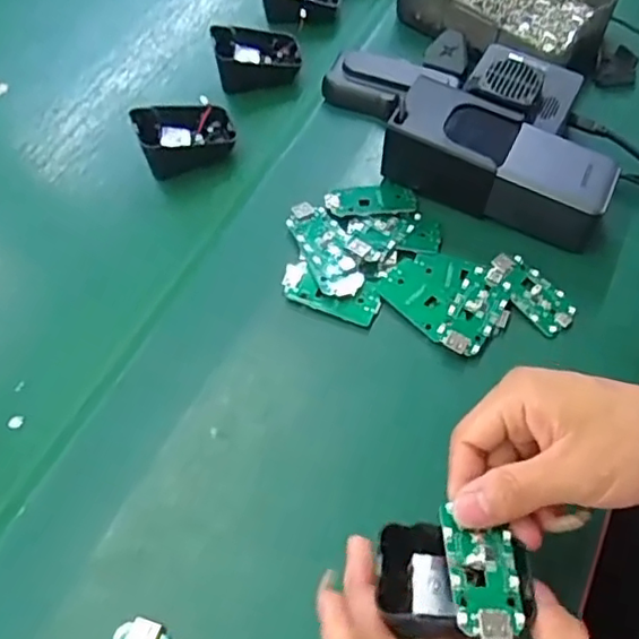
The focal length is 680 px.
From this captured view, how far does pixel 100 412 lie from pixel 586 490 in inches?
11.04

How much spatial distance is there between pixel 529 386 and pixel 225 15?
1.480 feet

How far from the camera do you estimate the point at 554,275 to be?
44.2cm

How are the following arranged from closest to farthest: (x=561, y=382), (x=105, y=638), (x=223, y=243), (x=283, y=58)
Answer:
(x=561, y=382), (x=105, y=638), (x=223, y=243), (x=283, y=58)

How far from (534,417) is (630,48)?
40.1 cm

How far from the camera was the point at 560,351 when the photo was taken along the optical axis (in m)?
0.42

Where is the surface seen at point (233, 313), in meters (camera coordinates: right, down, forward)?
(-0.051, -0.005, 0.442)

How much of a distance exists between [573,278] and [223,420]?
0.25 meters

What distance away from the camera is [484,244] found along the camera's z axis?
1.504 feet

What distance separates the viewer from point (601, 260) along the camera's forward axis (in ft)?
1.47

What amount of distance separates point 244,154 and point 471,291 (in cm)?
21.6

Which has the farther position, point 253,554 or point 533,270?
point 533,270

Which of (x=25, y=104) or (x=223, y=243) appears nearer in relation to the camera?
(x=223, y=243)

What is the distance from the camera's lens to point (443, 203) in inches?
18.93

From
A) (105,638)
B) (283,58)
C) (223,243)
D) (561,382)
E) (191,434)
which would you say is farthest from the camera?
(283,58)

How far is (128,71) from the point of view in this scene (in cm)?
58.2

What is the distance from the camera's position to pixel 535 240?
0.46m

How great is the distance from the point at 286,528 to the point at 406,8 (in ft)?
1.43

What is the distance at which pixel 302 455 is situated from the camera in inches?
15.57

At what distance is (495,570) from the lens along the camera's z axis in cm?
29.1

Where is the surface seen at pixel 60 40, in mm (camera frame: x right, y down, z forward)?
(-222, -247, 626)

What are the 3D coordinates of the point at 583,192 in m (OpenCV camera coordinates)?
(0.173, -0.083, 0.419)

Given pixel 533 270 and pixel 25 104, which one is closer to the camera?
pixel 533 270
